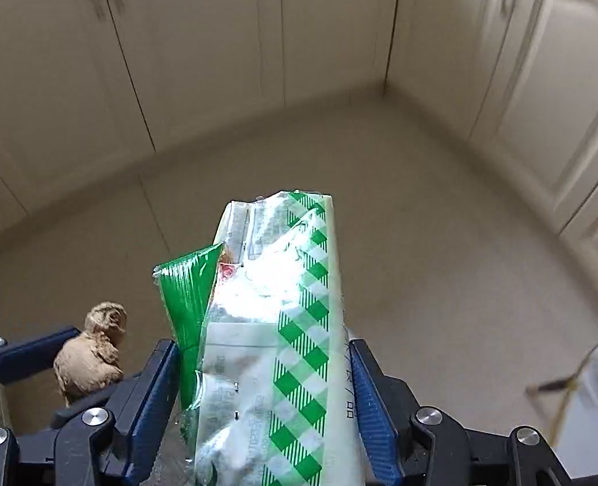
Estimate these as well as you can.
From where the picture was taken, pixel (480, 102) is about 882 mm away.
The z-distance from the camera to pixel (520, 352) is 707 mm.
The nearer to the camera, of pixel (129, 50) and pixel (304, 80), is pixel (129, 50).
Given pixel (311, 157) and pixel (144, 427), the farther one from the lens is pixel (311, 157).
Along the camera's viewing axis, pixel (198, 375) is 97 mm out.
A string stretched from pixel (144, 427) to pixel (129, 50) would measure 843 mm.
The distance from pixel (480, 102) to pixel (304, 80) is 542 mm.
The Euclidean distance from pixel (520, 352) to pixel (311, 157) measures 775 mm.
